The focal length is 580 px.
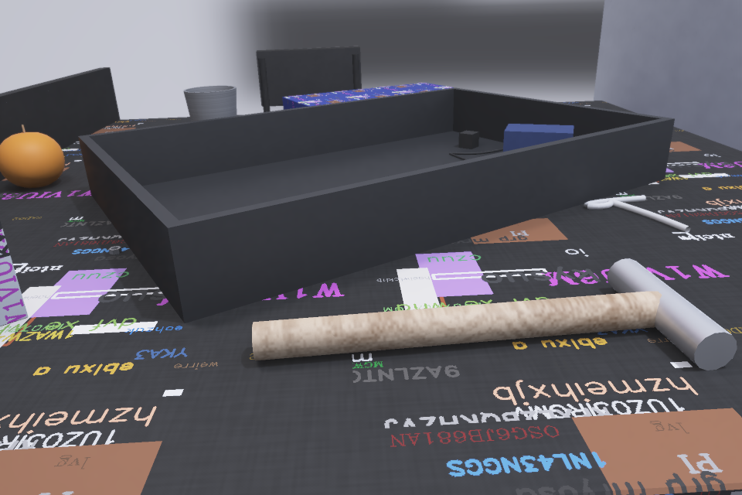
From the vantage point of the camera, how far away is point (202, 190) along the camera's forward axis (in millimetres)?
733

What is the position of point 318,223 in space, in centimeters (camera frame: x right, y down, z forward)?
(-4.2, -1.9, 46.5)

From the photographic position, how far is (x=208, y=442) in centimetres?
31.0

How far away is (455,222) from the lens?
54.9 cm

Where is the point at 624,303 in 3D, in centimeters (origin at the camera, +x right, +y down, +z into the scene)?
(16.8, 3.7, 38.7)

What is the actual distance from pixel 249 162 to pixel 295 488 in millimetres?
618

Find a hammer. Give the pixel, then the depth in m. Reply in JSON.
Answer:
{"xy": [509, 322], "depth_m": 0.379}

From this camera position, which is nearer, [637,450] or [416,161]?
[637,450]

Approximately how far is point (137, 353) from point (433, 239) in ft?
0.896

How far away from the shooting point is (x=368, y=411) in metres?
0.330

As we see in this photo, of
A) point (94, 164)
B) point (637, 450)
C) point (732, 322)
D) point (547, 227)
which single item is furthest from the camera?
point (94, 164)

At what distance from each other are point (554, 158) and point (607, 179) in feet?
0.329

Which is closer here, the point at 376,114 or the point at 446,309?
the point at 446,309

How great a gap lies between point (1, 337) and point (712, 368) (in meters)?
0.477

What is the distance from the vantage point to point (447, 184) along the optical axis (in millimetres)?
528

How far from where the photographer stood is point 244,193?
71.5 cm

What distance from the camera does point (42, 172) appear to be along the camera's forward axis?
2.467 ft

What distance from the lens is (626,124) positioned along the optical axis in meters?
0.739
